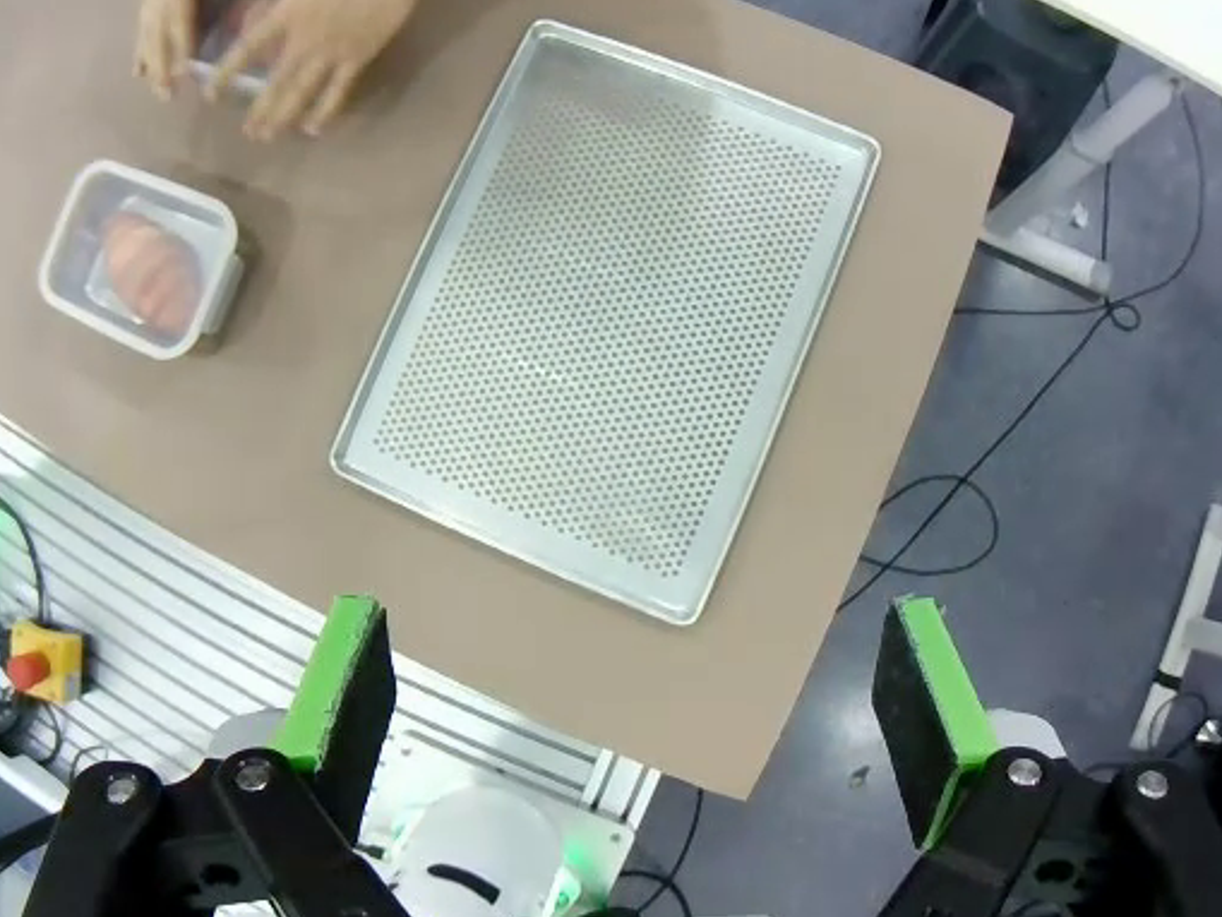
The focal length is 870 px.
**Question:** How wide is the tray from the gripper's point of view? Measure in centimetres. Round it.
**Answer:** About 31 cm.

